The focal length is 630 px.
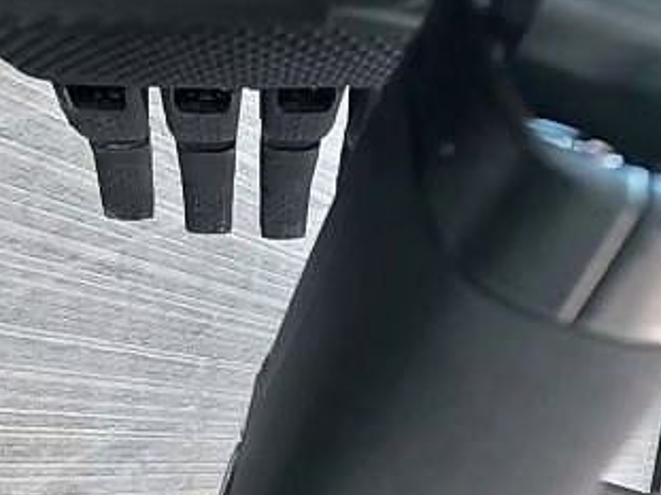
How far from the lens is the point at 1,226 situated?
642mm

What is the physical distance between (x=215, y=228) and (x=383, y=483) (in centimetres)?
14.3

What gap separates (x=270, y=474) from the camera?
2.15 inches

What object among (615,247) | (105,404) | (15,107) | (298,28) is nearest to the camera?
(615,247)

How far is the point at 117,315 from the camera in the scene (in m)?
0.775

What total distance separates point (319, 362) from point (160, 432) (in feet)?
2.861

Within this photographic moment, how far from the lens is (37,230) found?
0.676m

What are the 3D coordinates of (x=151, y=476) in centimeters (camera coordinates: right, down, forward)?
(-24.6, 31.9, 84.6)

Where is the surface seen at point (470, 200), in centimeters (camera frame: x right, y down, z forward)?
(0.9, -0.3, 4.5)

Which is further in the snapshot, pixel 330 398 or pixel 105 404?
pixel 105 404

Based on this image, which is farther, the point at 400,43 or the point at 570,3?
the point at 400,43

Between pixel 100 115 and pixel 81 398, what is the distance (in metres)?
0.700

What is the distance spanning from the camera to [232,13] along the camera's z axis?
0.200ft

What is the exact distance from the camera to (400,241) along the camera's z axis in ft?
0.150

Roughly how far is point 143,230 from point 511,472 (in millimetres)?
793

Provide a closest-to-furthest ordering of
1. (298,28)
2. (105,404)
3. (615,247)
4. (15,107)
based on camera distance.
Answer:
(615,247), (298,28), (15,107), (105,404)

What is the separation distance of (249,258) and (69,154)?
346 mm

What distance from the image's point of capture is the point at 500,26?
52 millimetres

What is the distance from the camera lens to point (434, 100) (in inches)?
1.92

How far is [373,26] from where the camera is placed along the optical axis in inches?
2.78

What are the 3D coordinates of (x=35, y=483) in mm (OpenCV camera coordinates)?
(-344, 276, 696)

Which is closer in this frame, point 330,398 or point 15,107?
point 330,398
